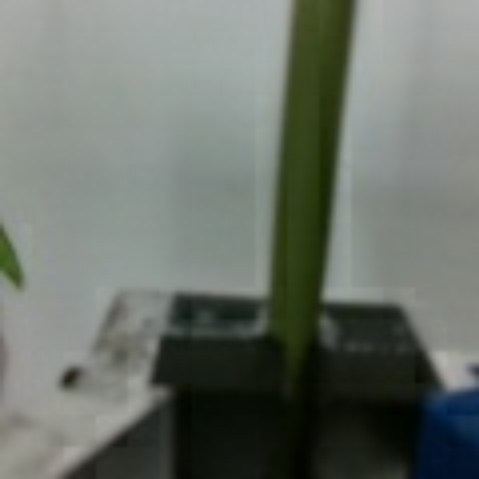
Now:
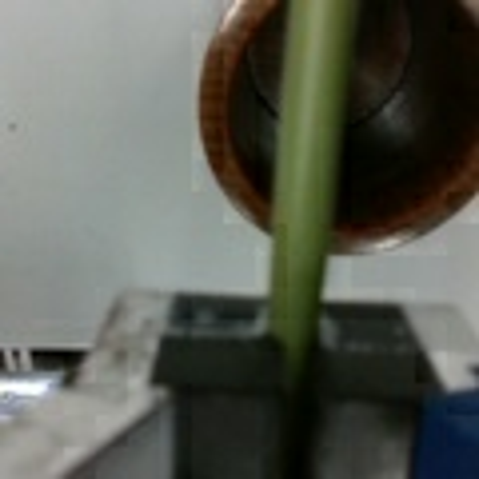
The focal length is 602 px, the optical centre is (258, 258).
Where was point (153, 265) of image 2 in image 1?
out of view
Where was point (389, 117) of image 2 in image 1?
out of view
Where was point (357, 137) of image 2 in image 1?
out of view
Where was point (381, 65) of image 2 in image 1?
out of view
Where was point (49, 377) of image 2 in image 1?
out of view
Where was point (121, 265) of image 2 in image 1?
out of view
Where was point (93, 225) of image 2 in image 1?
out of view
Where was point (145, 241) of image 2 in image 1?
out of view
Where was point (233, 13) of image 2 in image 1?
out of view
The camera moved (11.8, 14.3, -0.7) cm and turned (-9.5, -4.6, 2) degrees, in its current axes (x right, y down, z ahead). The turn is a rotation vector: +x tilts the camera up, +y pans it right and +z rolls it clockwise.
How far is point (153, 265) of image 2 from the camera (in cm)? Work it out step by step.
Same point in image 1: out of view, so can't triangulate
Depth ≈ 36.3 cm
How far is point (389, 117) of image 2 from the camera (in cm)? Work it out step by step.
Same point in image 1: out of view, so can't triangulate
Depth ≈ 27.1 cm
